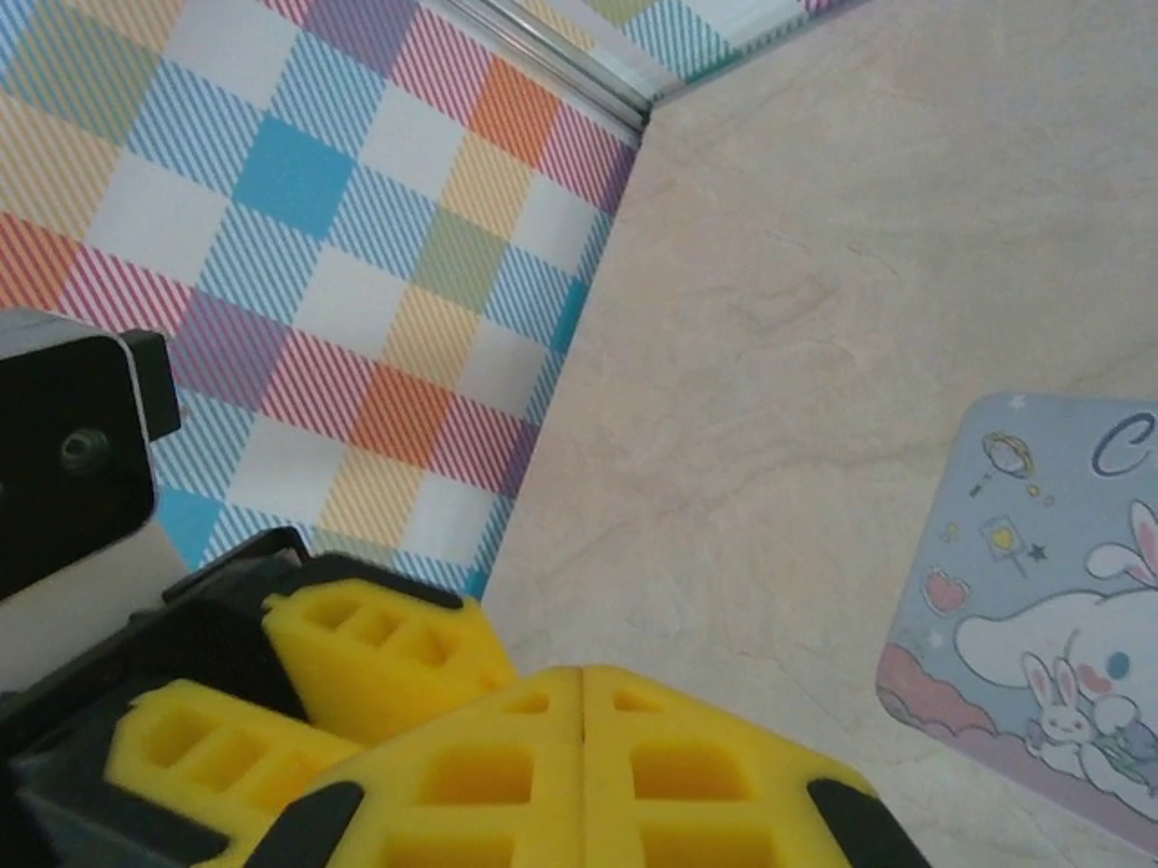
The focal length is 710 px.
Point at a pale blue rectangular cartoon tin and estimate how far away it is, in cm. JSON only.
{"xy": [1019, 659], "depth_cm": 23.2}
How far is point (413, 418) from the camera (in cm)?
73.5
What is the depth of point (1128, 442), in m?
0.226
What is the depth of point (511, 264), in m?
0.775
